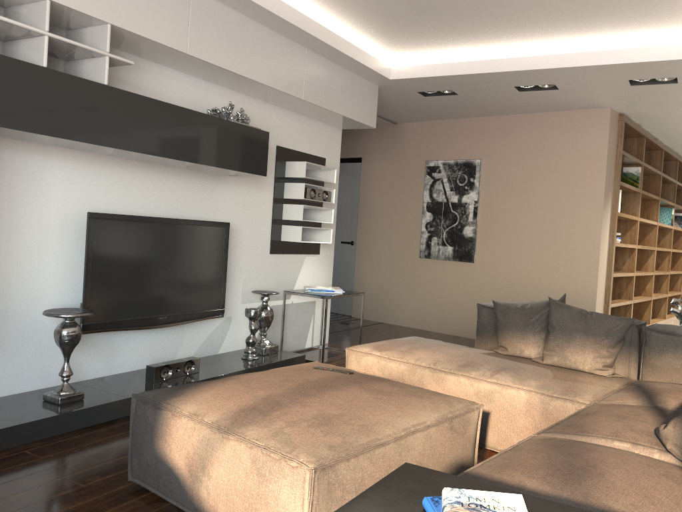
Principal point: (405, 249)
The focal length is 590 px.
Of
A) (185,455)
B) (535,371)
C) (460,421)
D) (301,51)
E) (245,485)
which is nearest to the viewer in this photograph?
(245,485)

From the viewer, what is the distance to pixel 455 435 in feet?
7.84

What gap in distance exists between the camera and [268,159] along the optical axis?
480 cm

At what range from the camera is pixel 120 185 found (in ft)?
11.8

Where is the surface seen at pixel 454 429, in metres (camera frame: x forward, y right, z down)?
(2.39, 0.20, 0.73)

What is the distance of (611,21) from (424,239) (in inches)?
137

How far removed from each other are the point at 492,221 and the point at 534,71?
82.3 inches

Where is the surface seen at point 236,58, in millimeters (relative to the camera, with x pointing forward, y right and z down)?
(3882, -1116, -1270)

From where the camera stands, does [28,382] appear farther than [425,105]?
No

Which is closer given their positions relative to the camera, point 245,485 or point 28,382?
point 245,485

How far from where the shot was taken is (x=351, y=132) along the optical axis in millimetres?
7766

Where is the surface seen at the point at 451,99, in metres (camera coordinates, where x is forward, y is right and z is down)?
(5.86, 0.47, -1.51)

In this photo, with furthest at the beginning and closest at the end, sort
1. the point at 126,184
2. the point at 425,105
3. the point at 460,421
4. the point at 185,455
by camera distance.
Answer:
the point at 425,105
the point at 126,184
the point at 460,421
the point at 185,455

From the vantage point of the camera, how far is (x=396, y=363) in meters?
3.40

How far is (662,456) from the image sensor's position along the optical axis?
6.31 ft

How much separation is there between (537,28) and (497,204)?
243cm

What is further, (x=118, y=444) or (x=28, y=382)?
(x=28, y=382)

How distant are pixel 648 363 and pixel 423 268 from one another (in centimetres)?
396

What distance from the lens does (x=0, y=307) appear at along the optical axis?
304cm

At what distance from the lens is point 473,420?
2.52m

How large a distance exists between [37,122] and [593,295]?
4.83m

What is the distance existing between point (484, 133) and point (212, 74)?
3424 millimetres

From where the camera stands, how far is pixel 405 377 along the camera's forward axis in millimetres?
3337
